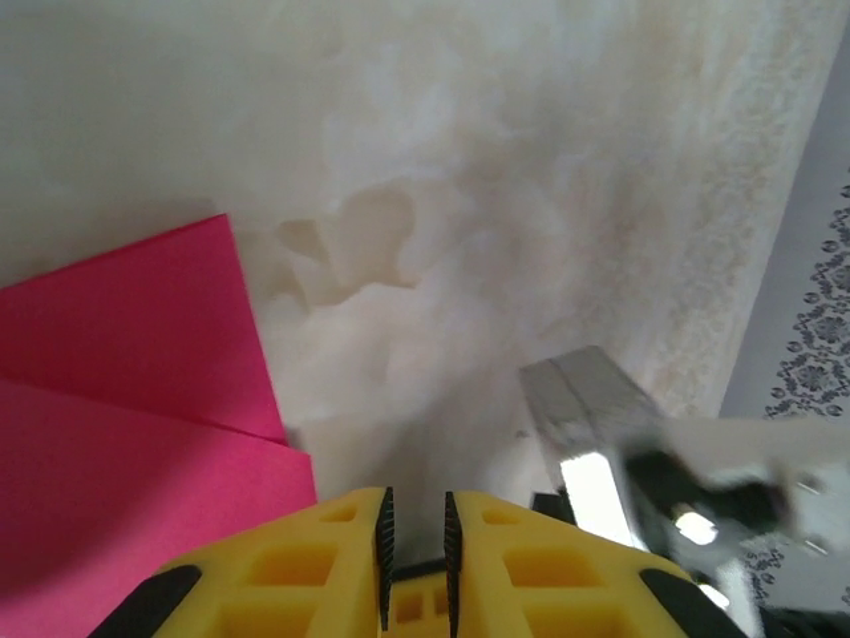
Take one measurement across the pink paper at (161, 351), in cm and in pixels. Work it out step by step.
Physical size ≈ 3.8 cm
Edge pixels: (37, 385), (254, 327)
Size in the image = √((254 - 37)² + (385 - 327)²) = 225 px
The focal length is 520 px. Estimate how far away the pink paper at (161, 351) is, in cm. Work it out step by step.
Distance from the camera = focal length × physical size / size in the image = 520 × 3.8 / 225 = 8.8 cm
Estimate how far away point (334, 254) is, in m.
0.118
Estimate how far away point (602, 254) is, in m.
0.228
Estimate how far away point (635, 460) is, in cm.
10.1
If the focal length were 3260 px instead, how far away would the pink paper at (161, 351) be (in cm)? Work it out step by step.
Distance from the camera = focal length × physical size / size in the image = 3260 × 3.8 / 225 = 55.1 cm
